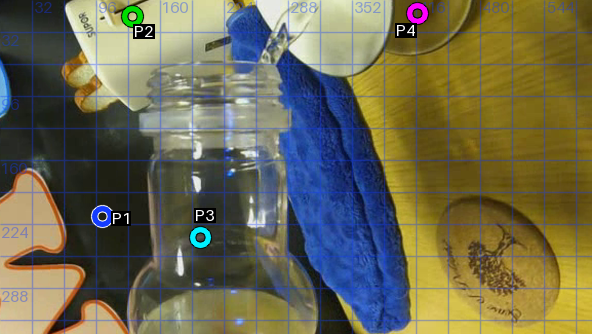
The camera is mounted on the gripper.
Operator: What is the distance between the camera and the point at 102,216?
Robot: 408 mm
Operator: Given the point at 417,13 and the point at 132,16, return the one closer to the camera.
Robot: The point at 417,13
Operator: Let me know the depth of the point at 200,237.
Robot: 79 mm
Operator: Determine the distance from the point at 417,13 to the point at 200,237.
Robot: 132 mm
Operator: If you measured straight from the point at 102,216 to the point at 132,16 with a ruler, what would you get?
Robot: 325 mm
